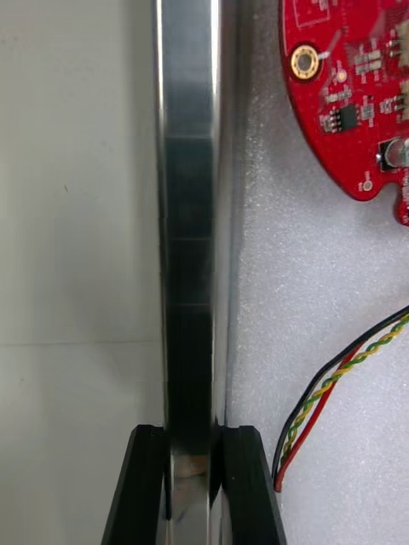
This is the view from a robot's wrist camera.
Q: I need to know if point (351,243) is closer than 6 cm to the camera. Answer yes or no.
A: No
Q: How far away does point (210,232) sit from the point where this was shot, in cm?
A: 7.0 cm
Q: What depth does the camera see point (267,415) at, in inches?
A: 4.5 in
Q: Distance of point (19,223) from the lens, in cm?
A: 9.6 cm
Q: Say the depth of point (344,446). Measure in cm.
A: 12.0 cm
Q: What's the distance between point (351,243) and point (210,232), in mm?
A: 50 mm
